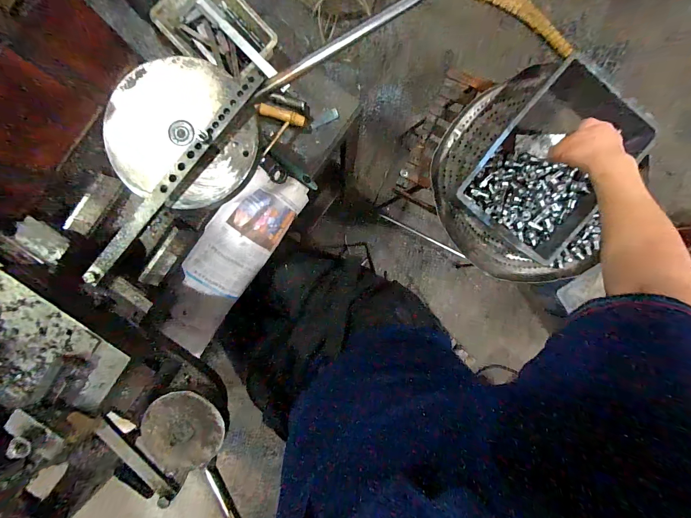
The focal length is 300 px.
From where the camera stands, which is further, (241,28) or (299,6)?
(299,6)

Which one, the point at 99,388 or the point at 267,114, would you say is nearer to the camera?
the point at 99,388

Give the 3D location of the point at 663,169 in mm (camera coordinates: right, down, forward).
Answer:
(1447, -406, 1373)

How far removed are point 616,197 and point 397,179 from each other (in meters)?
0.34

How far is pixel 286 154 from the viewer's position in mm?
523

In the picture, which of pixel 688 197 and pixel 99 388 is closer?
pixel 99 388

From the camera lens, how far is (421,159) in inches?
23.75

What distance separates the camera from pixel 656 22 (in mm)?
1358

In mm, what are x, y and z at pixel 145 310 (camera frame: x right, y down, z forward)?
(-269, 69, 406)

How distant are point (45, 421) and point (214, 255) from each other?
274 mm

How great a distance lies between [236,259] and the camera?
0.51m

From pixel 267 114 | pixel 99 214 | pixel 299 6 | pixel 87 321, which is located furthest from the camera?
pixel 299 6

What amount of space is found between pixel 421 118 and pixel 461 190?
0.19 metres

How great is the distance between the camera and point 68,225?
0.40 m

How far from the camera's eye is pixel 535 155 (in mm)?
575

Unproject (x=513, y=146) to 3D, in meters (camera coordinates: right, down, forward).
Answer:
(0.318, -0.213, 0.570)

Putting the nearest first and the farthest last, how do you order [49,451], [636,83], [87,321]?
[49,451], [87,321], [636,83]

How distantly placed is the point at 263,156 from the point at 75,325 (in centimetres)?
34.3

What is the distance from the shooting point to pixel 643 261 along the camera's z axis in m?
0.33

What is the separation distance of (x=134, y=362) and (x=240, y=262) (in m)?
0.20

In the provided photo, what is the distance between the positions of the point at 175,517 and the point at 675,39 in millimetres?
2971

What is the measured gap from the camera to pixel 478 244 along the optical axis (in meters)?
0.59

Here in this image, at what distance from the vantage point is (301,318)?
544 mm
